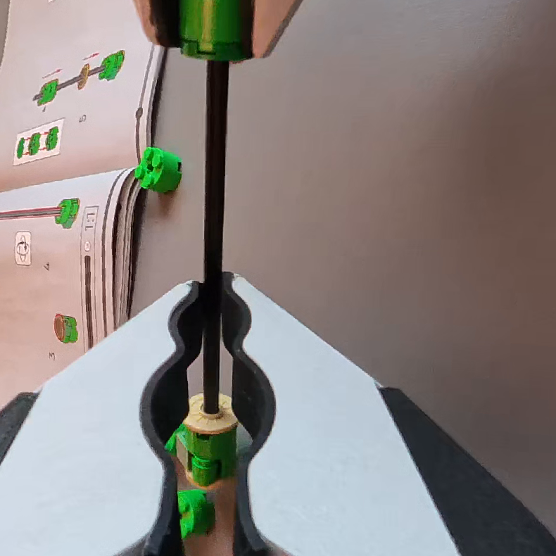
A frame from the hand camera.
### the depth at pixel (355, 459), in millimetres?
82

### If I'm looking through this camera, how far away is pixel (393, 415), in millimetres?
91

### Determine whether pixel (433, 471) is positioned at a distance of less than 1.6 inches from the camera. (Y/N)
N

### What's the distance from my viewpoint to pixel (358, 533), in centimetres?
7.0

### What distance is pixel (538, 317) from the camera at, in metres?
0.131

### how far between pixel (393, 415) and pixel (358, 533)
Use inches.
1.0

